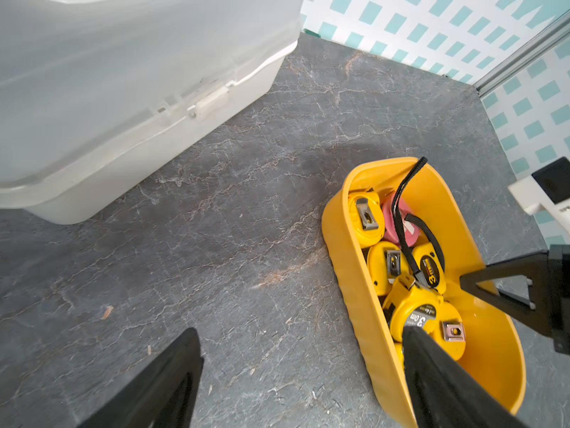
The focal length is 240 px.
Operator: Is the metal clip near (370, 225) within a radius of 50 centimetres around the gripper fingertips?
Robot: yes
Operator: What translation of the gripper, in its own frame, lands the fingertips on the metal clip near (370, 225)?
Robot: right by 7.8 centimetres, down by 4.5 centimetres, forward by 16.1 centimetres
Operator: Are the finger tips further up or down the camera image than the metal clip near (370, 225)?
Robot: down
